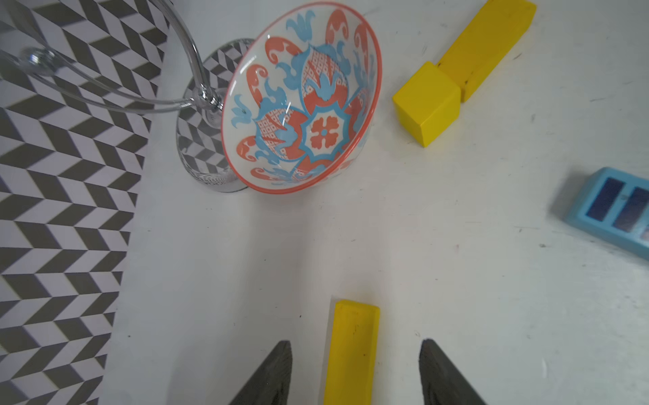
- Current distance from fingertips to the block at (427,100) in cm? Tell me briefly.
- Estimated at 14.3 centimeters.
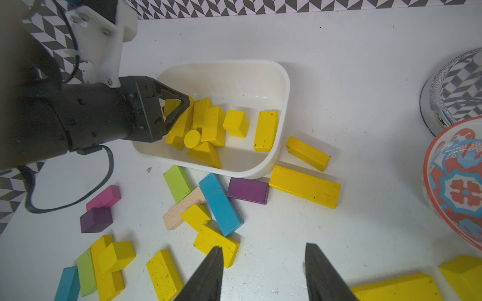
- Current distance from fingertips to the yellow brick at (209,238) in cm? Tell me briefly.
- Estimated at 16.6 centimeters.
